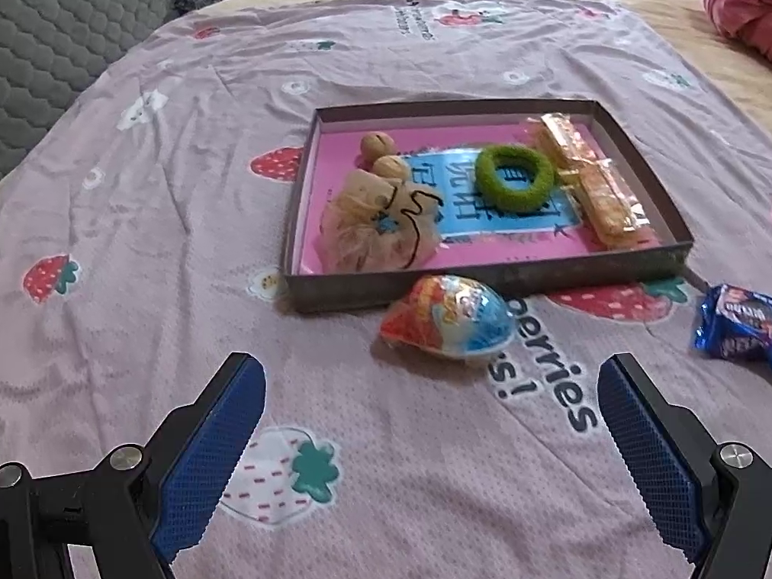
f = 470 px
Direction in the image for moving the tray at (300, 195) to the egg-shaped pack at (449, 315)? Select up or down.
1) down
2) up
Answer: 1
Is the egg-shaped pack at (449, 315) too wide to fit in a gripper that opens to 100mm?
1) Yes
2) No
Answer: 2
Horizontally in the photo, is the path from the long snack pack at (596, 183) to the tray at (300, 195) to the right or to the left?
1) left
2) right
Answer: 1
